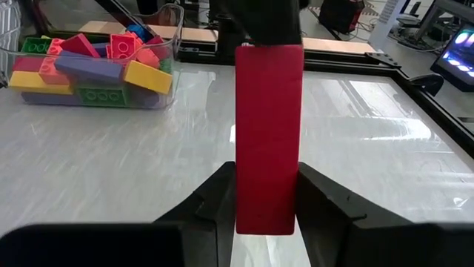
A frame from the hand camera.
<question>Which direction word would mislead someone about where the small green block at (35,45) is relative to the long yellow plastic brick at (147,77), right or left?</question>
<answer>right</answer>
<question>After mirroring the image left-to-right, would the long yellow plastic brick at (147,77) sit to the right or left of the small green block at (35,45)?</question>
<answer>left</answer>
<question>Gripper's leading side when heading for the small red block at (76,44), camera view: left or right?</question>
<answer>left</answer>
